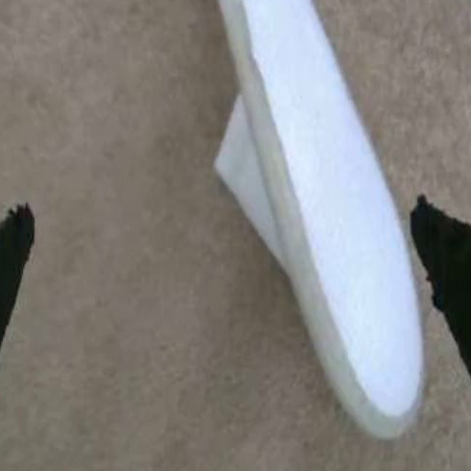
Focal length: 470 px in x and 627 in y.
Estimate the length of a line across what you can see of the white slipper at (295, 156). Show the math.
Actual size ≈ 7.6 cm
Opposite edges: (228, 184), (364, 129)
Size in pixels = √((364 - 228)² + (184 - 129)²) = 147 px
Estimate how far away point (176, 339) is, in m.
0.250
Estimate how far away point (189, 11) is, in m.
0.282
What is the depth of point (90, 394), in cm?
24.4
